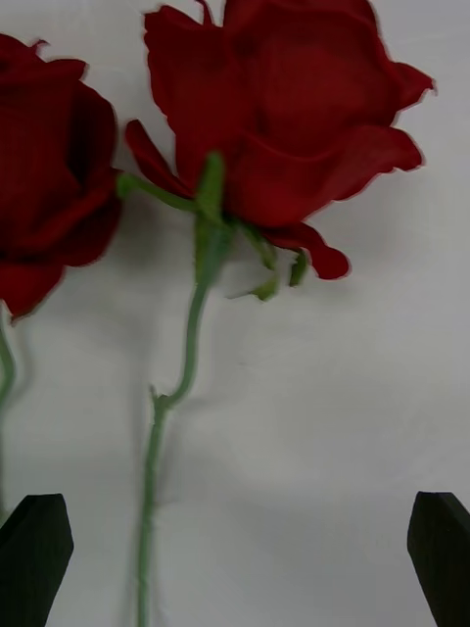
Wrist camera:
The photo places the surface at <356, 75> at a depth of 9 cm.
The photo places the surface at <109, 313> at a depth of 17 cm.
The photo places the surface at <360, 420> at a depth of 18 cm.
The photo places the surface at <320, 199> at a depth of 11 cm.
